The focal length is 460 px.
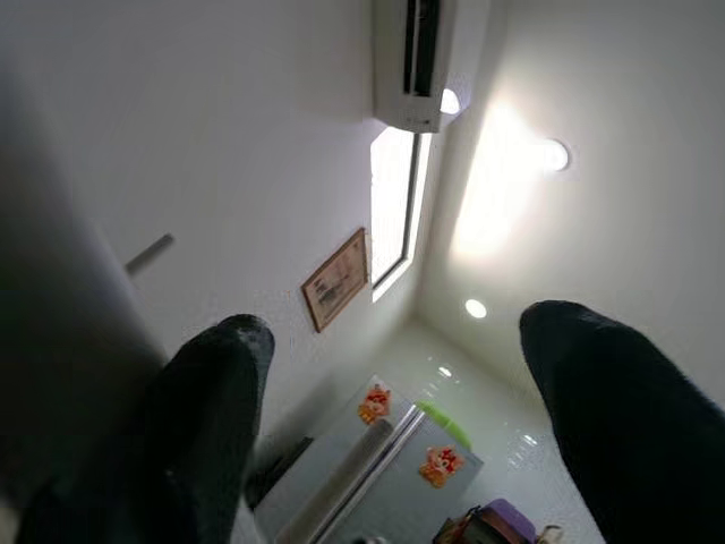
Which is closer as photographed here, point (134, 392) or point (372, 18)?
point (134, 392)

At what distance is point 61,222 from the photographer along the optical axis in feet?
0.238

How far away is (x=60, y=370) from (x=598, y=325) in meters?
0.087

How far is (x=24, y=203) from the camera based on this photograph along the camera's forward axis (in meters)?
0.069

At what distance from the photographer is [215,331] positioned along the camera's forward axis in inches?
3.34

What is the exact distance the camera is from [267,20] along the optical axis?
78.4 centimetres

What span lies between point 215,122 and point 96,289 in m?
0.796

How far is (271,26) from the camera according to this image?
0.788 m

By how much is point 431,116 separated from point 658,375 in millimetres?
951

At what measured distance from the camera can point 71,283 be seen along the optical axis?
0.235 ft

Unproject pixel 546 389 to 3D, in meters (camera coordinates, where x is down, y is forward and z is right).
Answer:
(0.022, 0.087, 0.034)

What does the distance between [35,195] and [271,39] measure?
0.831 metres

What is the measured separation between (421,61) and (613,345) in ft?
3.039

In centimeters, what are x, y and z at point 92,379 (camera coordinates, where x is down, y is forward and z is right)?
(1.7, 7.1, -4.3)

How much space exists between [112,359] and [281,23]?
33.57 inches

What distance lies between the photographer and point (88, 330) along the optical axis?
0.237 feet

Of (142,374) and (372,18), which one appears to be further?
(372,18)

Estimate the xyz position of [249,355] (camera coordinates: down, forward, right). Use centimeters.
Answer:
(1.5, 8.2, -2.1)

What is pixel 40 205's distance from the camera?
0.070 m

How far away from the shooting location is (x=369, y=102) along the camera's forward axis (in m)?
1.033
